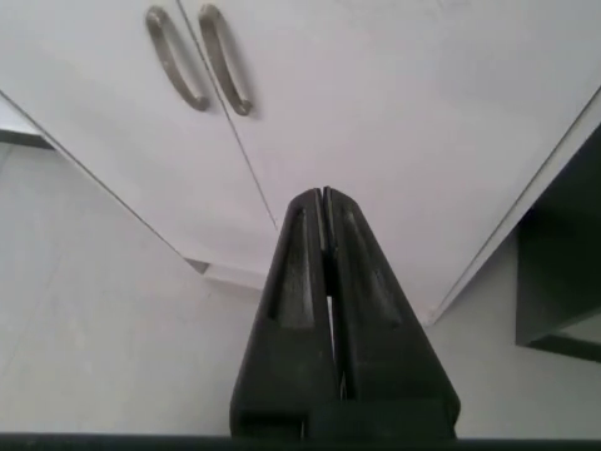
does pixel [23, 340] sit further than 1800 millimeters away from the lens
Nope
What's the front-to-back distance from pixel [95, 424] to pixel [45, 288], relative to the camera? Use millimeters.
161 millimeters
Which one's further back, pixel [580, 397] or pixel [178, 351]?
Pixel [178, 351]
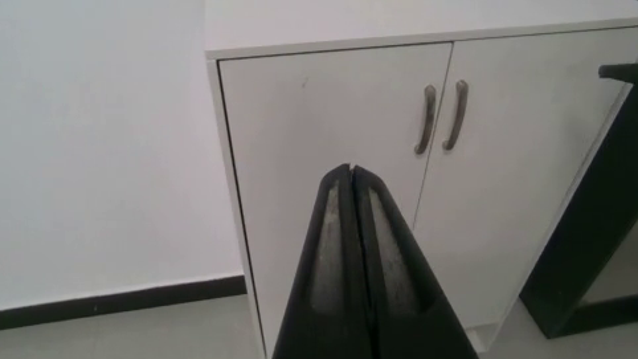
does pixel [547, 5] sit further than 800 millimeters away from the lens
Nope
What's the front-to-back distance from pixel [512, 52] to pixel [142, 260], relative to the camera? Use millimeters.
484 millimeters
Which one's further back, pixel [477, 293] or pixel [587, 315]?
Pixel [587, 315]
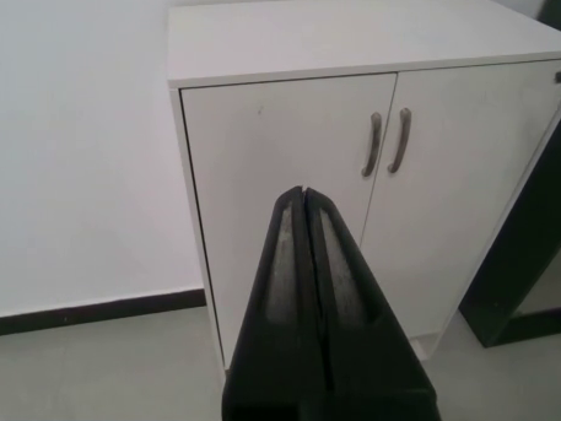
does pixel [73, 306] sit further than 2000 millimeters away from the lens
Nope
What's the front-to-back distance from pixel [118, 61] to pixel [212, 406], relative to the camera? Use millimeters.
256 millimeters
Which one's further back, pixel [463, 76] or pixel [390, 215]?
Pixel [390, 215]
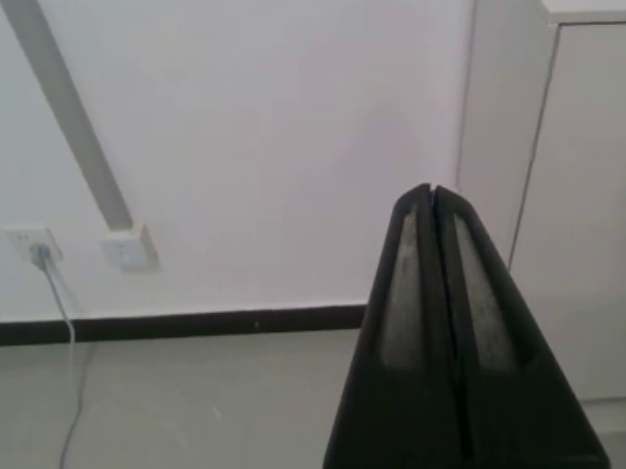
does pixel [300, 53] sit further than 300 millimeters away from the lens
Yep
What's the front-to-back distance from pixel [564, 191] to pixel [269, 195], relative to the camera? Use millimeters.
394 millimeters
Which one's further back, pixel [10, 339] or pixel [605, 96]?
Pixel [10, 339]
